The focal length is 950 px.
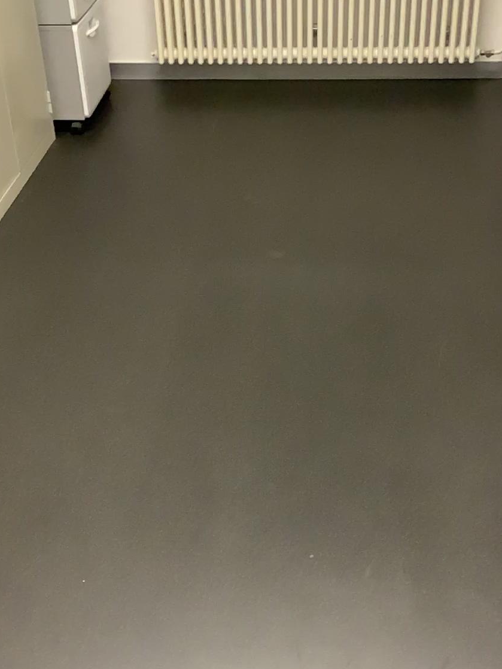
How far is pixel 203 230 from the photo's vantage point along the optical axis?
3.21 m

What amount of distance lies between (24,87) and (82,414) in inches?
67.3

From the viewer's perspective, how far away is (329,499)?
2091mm

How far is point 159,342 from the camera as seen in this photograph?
264 centimetres

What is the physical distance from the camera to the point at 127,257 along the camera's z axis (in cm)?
306

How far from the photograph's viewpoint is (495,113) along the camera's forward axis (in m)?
4.08

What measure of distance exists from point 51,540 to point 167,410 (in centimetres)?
49

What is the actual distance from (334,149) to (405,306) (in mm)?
1221

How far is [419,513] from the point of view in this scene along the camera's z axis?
2.05m

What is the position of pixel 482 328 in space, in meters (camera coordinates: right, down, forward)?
(0.64, -0.02, 2.64)

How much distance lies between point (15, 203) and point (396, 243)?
1373 millimetres

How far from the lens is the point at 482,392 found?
2398 millimetres

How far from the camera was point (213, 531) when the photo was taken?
6.64ft

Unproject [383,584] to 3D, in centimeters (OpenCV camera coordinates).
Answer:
(26, 49, 188)

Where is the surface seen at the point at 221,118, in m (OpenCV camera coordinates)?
(-0.13, -0.94, 4.12)

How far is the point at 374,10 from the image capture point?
4.27 meters
